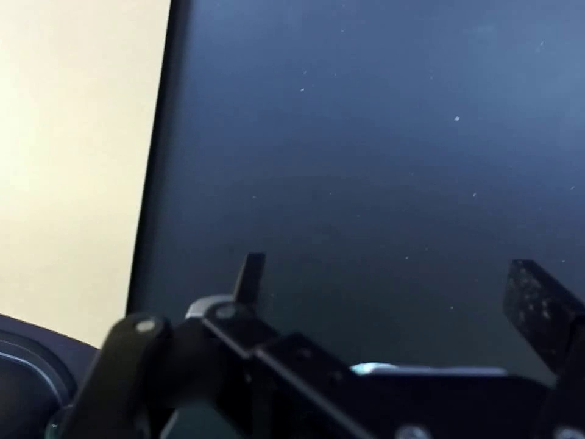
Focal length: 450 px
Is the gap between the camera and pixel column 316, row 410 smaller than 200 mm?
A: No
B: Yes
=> B
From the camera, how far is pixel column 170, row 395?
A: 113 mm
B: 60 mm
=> A
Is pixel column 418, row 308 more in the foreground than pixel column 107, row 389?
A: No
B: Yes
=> A
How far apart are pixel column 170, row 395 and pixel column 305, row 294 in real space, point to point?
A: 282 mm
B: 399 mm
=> A
